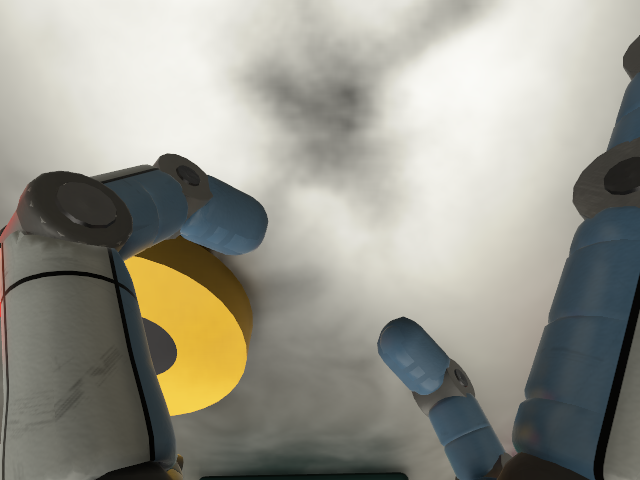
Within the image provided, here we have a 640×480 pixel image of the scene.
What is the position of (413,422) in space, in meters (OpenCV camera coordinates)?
(0.055, 0.107, 0.242)

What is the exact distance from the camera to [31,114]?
0.467 feet

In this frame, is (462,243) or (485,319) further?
(485,319)

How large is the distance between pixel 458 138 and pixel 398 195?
0.097ft

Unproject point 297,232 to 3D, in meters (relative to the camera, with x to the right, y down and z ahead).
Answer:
(-0.009, -0.003, 0.169)

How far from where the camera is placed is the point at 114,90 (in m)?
0.138

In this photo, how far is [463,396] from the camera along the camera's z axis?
0.117 meters

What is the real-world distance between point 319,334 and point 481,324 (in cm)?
7.8

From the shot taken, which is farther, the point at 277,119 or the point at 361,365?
the point at 361,365

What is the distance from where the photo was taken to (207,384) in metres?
0.191

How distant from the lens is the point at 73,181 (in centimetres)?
6.3

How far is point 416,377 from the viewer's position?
0.120 meters

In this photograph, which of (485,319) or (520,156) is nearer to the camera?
(520,156)

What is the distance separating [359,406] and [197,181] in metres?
0.186

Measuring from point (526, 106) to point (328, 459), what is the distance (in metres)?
0.232

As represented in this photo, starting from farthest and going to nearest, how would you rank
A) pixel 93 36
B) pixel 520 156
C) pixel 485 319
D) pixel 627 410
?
pixel 485 319 → pixel 520 156 → pixel 93 36 → pixel 627 410

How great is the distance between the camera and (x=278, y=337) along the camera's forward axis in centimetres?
20.3

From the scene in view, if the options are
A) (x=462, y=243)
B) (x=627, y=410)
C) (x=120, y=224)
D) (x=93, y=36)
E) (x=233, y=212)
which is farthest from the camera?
(x=462, y=243)

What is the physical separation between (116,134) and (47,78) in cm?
2.6

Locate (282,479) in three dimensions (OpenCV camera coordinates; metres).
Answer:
(-0.024, 0.156, 0.269)

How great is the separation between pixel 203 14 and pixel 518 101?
10.6cm

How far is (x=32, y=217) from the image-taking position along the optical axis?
2.18 inches

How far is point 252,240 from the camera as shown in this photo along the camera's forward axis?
0.323 ft
